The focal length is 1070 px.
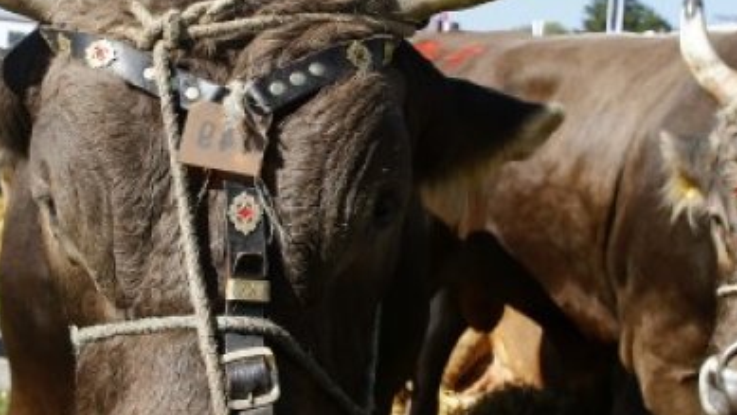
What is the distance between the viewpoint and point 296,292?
204 centimetres

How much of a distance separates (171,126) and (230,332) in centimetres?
41

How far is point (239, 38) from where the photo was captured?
215cm

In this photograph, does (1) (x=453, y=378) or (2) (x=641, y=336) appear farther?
(1) (x=453, y=378)

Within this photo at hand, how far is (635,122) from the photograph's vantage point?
5.26 metres

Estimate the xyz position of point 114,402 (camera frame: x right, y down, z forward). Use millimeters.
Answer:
(-469, 362, 2013)

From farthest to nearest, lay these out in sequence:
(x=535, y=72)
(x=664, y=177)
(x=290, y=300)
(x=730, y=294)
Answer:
(x=535, y=72), (x=664, y=177), (x=730, y=294), (x=290, y=300)

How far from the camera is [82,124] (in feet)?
7.10

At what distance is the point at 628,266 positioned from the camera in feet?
16.1

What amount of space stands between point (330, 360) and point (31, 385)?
1083 millimetres

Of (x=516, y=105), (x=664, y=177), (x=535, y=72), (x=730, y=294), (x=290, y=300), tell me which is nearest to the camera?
(x=290, y=300)

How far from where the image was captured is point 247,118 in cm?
202

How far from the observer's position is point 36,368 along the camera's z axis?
283 cm

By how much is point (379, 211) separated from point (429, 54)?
195 inches

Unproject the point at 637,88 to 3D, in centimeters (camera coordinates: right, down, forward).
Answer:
(139, -62, 551)

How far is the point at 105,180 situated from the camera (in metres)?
2.09

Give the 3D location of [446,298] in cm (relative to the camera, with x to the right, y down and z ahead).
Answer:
(46, 53, 629)

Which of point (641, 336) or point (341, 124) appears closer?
point (341, 124)

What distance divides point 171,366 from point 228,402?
0.48ft

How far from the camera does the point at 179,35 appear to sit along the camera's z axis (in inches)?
83.1

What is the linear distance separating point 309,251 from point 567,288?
3.80 metres

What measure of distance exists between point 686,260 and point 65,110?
2.98 metres

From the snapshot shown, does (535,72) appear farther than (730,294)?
Yes
